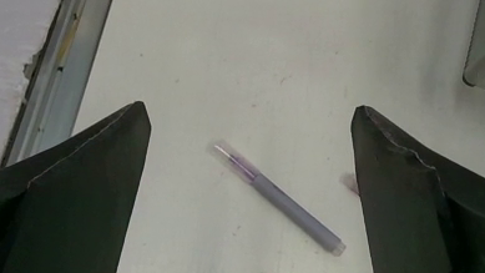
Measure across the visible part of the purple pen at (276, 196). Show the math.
True size ≈ 12.2 cm
Edges: (215, 144), (342, 252)
Size in pixels = √((342 − 215)² + (252 − 144)²) = 167 px
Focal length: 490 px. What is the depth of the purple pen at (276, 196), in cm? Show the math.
Distance = focal length × true size ÷ size in pixels = 490 × 12.2 ÷ 167 = 35.8 cm
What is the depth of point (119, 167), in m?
0.125
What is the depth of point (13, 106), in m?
0.368
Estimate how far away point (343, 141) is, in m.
0.391
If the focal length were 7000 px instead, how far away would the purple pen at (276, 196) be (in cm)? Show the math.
Distance = focal length × true size ÷ size in pixels = 7000 × 12.2 ÷ 167 = 511.4 cm
